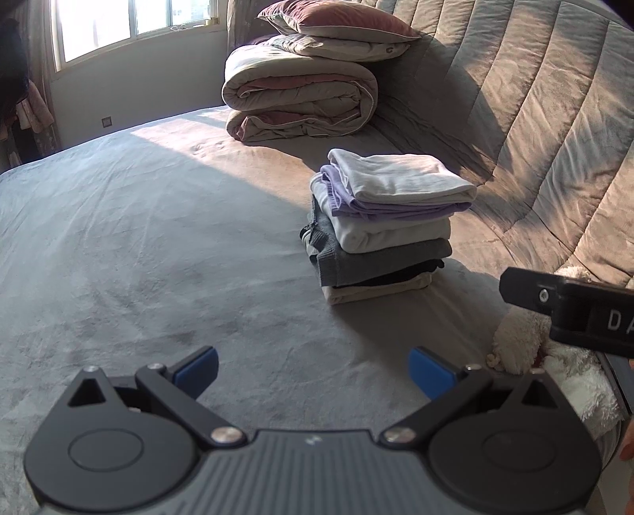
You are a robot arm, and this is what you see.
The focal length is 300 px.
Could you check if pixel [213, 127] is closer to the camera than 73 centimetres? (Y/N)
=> N
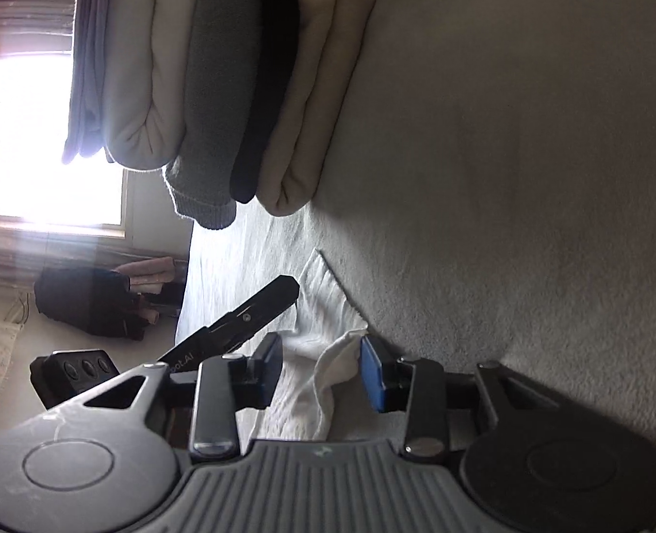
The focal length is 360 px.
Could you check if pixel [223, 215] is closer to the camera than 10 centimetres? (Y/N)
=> N
